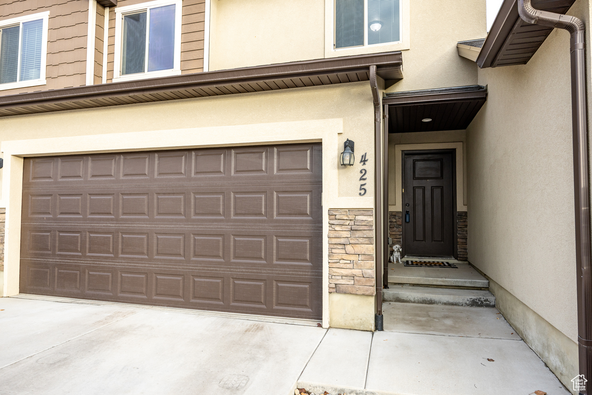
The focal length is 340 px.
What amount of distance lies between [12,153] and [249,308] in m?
4.81

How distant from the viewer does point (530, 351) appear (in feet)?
11.5

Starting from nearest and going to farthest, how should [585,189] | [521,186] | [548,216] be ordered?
[585,189] < [548,216] < [521,186]

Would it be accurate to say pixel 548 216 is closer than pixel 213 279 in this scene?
Yes

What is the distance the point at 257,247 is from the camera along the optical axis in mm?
4742

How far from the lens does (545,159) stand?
3180 mm

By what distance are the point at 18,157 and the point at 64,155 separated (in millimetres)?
892

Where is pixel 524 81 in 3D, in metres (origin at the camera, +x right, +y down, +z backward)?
(2.44, -1.23, -3.66)

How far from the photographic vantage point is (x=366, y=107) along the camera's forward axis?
4.32 metres

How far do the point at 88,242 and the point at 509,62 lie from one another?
248 inches

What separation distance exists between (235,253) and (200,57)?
338cm

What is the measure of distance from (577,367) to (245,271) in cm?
359

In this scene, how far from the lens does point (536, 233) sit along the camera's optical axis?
3400 millimetres

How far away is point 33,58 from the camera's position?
21.1ft

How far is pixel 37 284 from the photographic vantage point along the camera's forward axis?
228 inches

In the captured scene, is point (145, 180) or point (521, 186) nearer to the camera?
point (521, 186)

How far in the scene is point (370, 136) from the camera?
4.28 metres

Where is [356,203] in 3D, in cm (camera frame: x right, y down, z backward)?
(75, 8, -429)

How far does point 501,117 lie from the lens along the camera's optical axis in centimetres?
446

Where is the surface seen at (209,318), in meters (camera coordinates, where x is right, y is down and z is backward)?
(-1.17, 1.63, -4.61)

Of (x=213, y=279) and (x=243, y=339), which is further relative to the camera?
(x=213, y=279)

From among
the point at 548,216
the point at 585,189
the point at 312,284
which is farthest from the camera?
the point at 312,284

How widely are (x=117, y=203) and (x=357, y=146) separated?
151 inches
